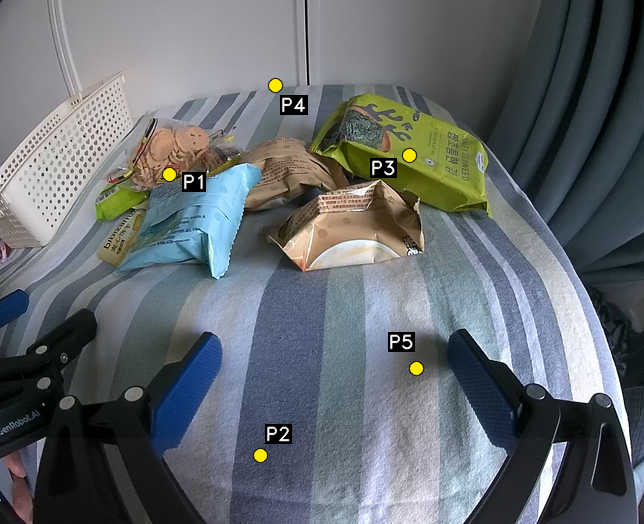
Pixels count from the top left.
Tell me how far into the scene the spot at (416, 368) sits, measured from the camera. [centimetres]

11.0 centimeters

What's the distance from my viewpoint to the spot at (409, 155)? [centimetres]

18.7 centimeters

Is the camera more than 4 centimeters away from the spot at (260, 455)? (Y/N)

Y

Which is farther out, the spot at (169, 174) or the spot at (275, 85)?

the spot at (275, 85)

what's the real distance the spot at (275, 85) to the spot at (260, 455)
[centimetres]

45.9 centimeters

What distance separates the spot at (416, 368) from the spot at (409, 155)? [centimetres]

14.8 centimeters

